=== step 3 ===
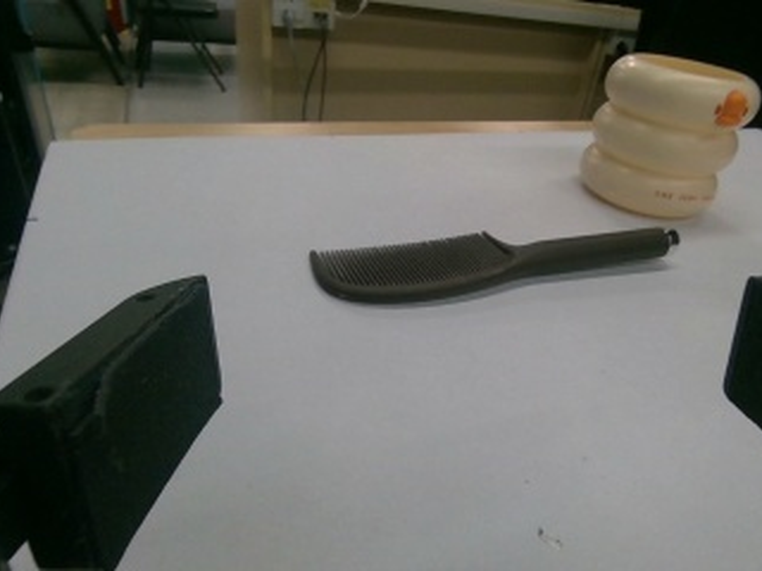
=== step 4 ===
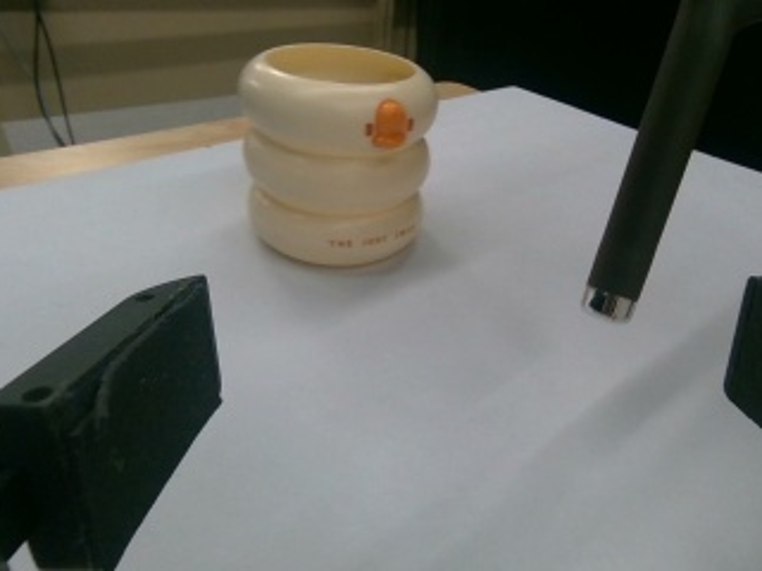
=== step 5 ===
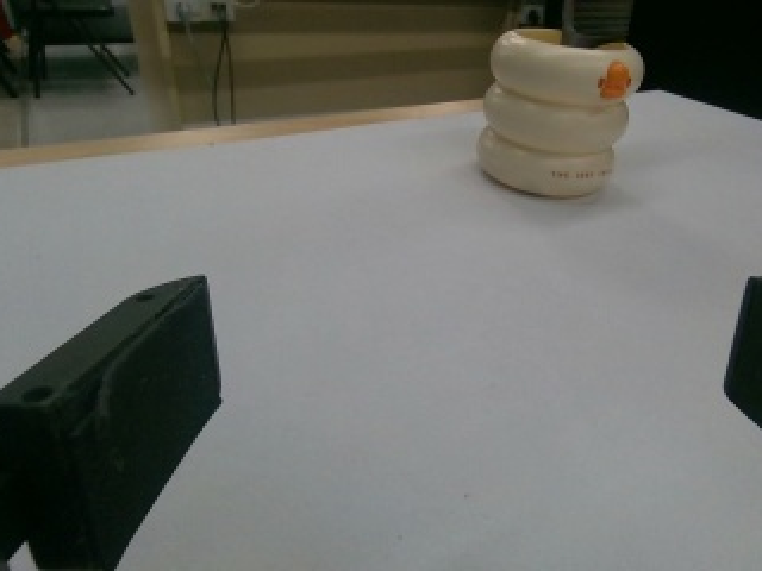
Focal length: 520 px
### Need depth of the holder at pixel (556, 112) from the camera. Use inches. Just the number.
13.2

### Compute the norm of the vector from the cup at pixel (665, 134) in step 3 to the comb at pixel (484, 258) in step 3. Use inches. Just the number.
6.9

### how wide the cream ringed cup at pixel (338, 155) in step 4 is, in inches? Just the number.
3.8

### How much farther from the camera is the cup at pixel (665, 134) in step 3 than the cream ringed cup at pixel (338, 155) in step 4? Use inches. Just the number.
3.9

